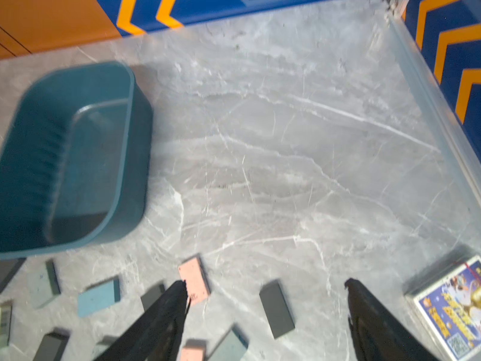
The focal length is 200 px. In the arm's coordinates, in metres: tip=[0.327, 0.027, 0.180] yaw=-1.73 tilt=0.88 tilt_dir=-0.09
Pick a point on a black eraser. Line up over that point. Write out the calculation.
Black eraser: pixel (276, 308)
Where the gripper would land: (278, 280)
Error right in the picture: about -0.002 m
Error up in the picture: about -0.027 m
Picture right, in the arm's axes = (cos(yaw), sin(yaw)) = (cos(-1.73), sin(-1.73)) = (-0.159, -0.987)
Picture up, in the arm's axes = (-sin(yaw), cos(yaw)) = (0.987, -0.159)
Move = error right * picture right + error up * picture up = -0.002 * (-0.159, -0.987) + (-0.027) * (0.987, -0.159) = (-0.026, 0.006) m
New position = tip + move = (0.327, 0.027) + (-0.026, 0.006) = (0.301, 0.033) m
Distance to move = sqrt((-0.026)^2 + 0.006^2) = 0.027 m
Lined up before the move (within 0.02 m)? 0.027 >= 0.02, so no
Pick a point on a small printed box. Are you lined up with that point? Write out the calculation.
Small printed box: pixel (466, 307)
Where the gripper would land: (278, 280)
Error right in the picture: about 0.192 m
Error up in the picture: about -0.020 m
Picture right, in the arm's axes = (cos(yaw), sin(yaw)) = (cos(-1.73), sin(-1.73)) = (-0.159, -0.987)
Picture up, in the arm's axes = (-sin(yaw), cos(yaw)) = (0.987, -0.159)
Move = error right * picture right + error up * picture up = 0.192 * (-0.159, -0.987) + (-0.020) * (0.987, -0.159) = (-0.050, -0.186) m
New position = tip + move = (0.327, 0.027) + (-0.050, -0.186) = (0.277, -0.159) m
Distance to move = sqrt((-0.050)^2 + (-0.186)^2) = 0.193 m
Lined up (within 0.02 m)? 0.193 >= 0.02, so no
